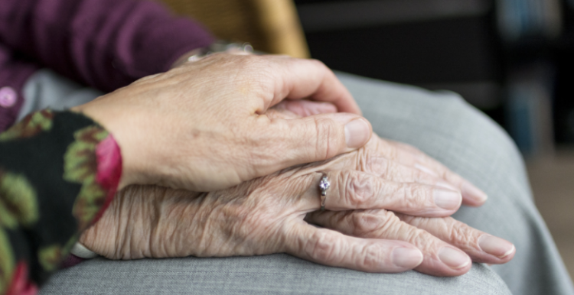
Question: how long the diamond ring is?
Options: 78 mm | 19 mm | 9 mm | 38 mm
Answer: 19 mm

